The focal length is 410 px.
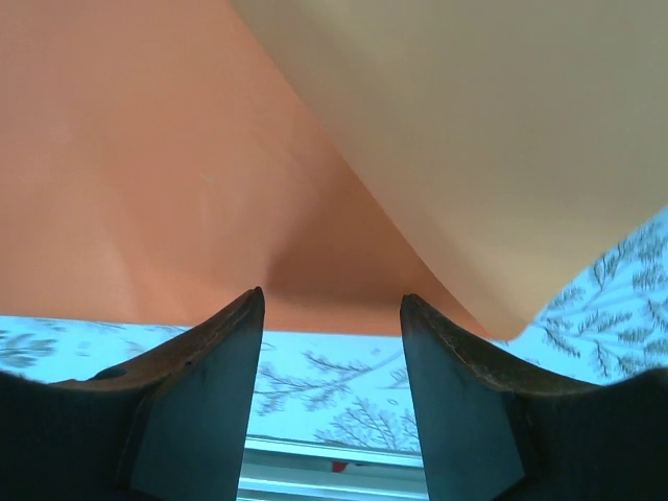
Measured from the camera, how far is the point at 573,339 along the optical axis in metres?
0.204

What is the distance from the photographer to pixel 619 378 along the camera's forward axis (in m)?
0.214

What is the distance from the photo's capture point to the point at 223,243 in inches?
7.17

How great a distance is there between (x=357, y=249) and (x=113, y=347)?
0.427 feet

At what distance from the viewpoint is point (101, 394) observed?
4.9 cm

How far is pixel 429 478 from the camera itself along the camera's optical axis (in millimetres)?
108

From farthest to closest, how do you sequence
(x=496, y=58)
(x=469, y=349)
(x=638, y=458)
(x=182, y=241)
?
(x=182, y=241) > (x=496, y=58) > (x=469, y=349) > (x=638, y=458)

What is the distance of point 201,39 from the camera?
152mm

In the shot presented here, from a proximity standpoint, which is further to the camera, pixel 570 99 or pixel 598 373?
pixel 598 373

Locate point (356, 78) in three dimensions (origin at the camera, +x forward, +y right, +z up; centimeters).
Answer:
(15.8, 0.8, 6.6)

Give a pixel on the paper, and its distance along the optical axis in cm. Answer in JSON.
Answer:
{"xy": [158, 188], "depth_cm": 17.2}

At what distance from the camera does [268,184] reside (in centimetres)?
17.2

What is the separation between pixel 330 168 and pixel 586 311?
14.3cm

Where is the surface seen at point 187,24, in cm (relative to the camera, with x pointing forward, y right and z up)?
(15.0, -5.5, 8.3)

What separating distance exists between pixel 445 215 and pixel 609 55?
86 mm

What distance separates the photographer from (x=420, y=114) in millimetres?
163

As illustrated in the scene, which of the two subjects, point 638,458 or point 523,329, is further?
point 523,329

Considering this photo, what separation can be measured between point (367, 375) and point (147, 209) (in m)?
0.132
